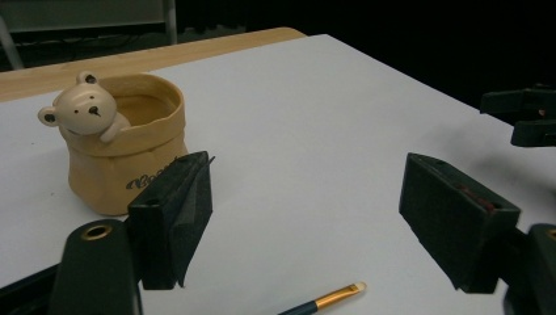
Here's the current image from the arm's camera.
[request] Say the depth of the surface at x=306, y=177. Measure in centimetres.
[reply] 28.1
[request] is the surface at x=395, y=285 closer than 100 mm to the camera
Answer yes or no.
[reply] no
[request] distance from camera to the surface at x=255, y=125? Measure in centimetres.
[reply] 32.8
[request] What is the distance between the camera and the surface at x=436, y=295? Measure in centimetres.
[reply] 21.4
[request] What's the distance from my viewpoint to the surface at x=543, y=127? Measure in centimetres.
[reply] 24.1
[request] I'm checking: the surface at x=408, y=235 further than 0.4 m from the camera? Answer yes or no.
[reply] no
